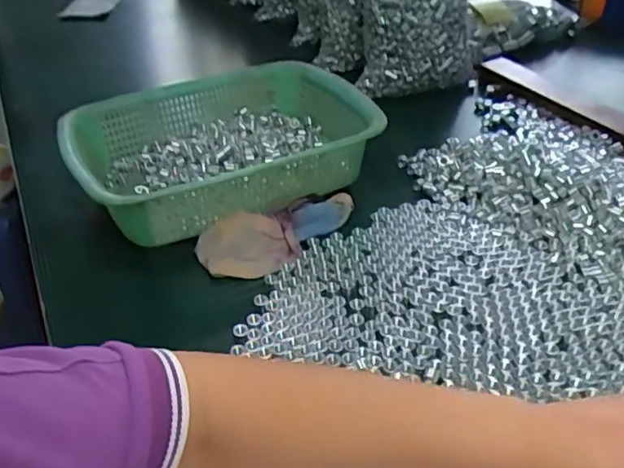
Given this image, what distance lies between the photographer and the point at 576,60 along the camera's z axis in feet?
3.078

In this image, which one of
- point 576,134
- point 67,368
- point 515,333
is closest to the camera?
point 67,368

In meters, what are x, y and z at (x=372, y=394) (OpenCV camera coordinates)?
(0.033, 0.089, 0.336)

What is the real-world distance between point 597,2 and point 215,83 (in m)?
0.615

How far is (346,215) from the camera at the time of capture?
0.601m

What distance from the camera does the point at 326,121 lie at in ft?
2.353

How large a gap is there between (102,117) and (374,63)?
352 millimetres

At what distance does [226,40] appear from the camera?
1.315m

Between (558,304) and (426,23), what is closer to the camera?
(558,304)

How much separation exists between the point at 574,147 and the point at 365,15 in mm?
321

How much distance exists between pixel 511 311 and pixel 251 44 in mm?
940

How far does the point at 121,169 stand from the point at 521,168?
432 millimetres

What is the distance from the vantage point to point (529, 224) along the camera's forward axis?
0.567 m

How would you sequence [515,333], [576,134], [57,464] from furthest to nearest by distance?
1. [576,134]
2. [515,333]
3. [57,464]

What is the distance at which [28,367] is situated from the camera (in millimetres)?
266

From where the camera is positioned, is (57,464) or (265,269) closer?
(57,464)

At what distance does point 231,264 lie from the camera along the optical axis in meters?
0.554

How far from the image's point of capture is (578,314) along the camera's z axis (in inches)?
19.13

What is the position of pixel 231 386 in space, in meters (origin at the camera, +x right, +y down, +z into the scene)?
(-0.043, 0.082, 0.325)

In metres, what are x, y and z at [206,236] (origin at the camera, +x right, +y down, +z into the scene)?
(-0.099, 0.002, 0.567)

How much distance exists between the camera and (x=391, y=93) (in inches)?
32.13

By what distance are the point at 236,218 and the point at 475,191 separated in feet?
0.803

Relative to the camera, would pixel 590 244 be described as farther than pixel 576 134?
No
